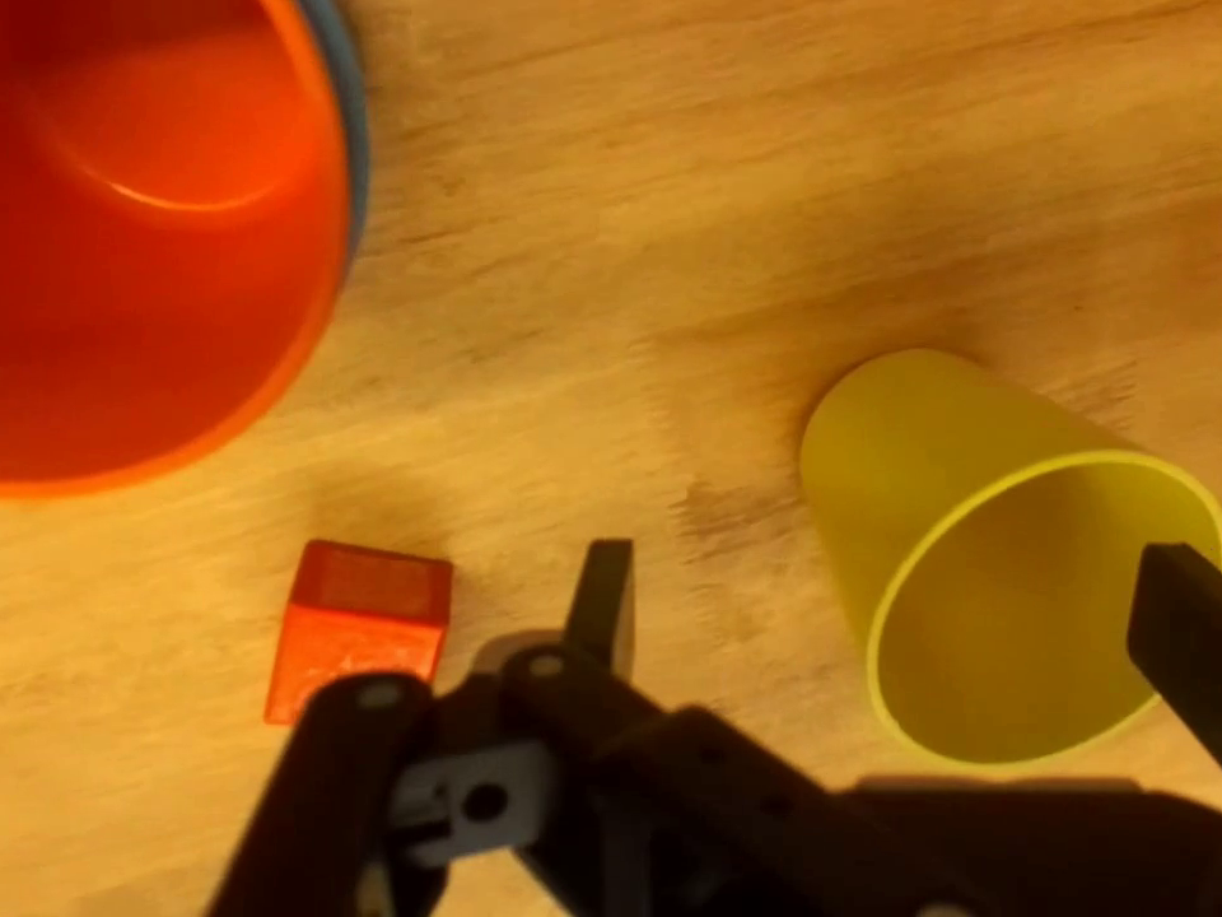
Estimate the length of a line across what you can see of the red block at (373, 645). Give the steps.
Actual size ≈ 3.6 cm
Edge pixels: (281, 629), (439, 657)
Size in the image = √((439 − 281)² + (657 − 629)²) = 160 px
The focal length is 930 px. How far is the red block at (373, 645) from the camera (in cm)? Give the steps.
Distance from the camera = focal length × actual size / size in the image = 930 × 3.6 / 160 = 20.9 cm
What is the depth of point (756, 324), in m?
0.233
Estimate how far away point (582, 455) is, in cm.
24.1
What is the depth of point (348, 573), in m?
0.229
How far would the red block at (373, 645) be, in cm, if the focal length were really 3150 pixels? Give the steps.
Distance from the camera = focal length × actual size / size in the image = 3150 × 3.6 / 160 = 70.9 cm
